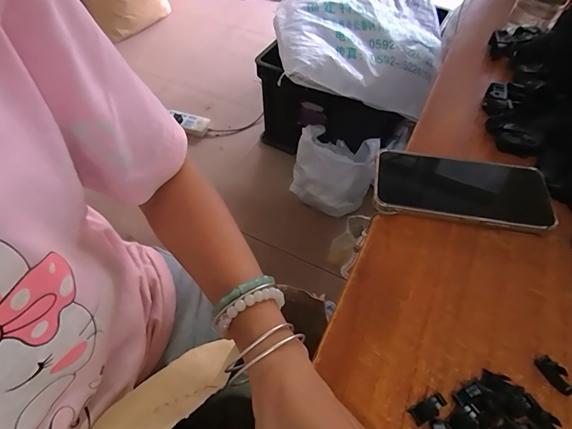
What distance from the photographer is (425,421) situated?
0.247m

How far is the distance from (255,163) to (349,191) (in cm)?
37.6

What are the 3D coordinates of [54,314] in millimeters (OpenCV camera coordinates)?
(-124, 53, 186)

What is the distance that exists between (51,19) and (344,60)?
0.664 m

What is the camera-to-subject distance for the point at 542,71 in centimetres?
44.6

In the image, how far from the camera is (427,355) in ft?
0.903

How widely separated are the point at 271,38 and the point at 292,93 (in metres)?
0.724

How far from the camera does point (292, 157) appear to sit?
1.203m

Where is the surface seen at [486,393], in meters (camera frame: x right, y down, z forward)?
(0.142, 0.127, 0.255)

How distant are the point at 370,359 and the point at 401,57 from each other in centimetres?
70.9

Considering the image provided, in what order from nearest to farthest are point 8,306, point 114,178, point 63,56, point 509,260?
1. point 8,306
2. point 63,56
3. point 114,178
4. point 509,260

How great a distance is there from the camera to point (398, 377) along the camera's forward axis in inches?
10.46

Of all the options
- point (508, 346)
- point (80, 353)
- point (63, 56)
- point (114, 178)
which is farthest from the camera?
point (508, 346)

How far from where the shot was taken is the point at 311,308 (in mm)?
334

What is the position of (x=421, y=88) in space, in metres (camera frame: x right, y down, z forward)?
(0.304, -0.283, 0.804)

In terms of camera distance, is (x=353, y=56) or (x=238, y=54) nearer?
(x=353, y=56)

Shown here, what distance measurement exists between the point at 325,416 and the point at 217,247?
0.446 ft

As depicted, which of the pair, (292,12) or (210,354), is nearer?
(210,354)

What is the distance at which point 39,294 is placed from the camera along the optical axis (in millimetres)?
171

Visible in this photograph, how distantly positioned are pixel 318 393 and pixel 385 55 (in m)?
0.751

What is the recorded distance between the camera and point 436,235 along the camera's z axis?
0.336m

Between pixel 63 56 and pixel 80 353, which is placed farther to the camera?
pixel 80 353

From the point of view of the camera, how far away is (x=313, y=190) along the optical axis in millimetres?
1057
